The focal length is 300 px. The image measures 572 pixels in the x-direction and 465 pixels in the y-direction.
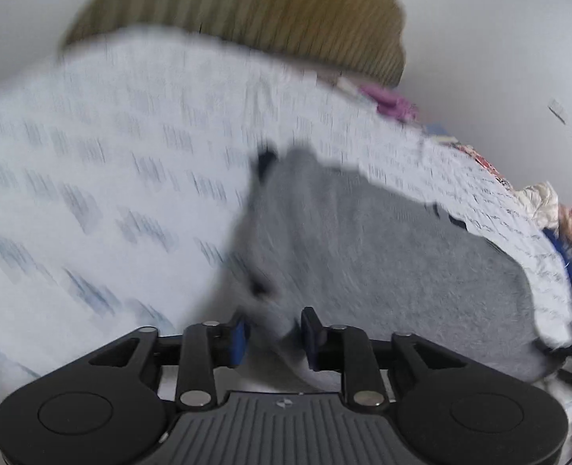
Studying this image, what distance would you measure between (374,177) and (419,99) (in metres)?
1.975

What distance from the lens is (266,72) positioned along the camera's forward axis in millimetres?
606

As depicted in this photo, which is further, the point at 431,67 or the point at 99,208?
the point at 431,67

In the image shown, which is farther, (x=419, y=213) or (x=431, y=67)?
(x=431, y=67)

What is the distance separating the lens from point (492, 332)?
0.263 m

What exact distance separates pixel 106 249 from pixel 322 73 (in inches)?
46.62

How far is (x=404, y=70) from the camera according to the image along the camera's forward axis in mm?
1910

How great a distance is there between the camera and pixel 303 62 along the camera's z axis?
120.8cm

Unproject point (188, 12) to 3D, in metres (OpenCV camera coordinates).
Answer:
(-0.298, -0.689, 0.689)

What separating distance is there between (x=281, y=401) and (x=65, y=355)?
0.429ft

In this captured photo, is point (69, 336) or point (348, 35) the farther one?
point (348, 35)

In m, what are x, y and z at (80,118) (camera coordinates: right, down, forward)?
(-0.227, -0.129, 0.250)

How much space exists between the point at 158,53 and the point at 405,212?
550 millimetres

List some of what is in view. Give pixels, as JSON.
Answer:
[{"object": "grey garment", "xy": [366, 255]}]

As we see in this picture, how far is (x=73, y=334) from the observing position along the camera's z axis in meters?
0.124

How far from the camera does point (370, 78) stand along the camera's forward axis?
1.678 metres

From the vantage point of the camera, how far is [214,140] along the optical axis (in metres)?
0.318

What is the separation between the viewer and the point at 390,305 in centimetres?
22.9
